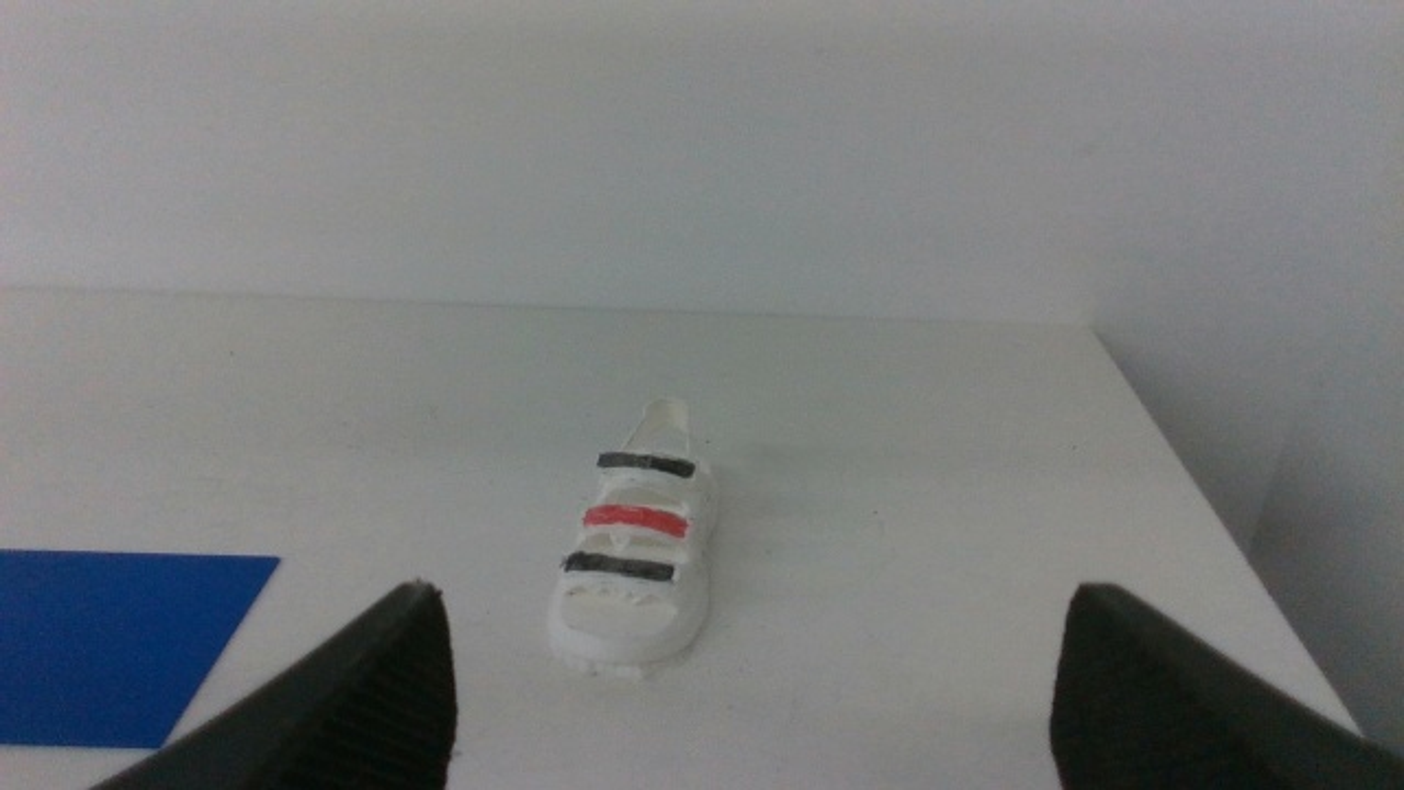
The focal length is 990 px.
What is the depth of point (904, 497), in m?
0.459
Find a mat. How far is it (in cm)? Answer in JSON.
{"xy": [121, 639], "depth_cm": 36.0}
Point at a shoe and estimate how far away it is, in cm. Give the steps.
Location: (632, 538)
Opposite edges: (583, 522), (710, 556)
Apparent size = sqrt((710 - 583)**2 + (556 - 522)**2) = 131 px
Actual size ~ 5.3 cm
Depth = focal length * actual size / apparent size = 990 * 5.3 / 131 = 40.1 cm
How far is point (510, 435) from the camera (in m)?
0.502
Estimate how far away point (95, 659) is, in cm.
35.0
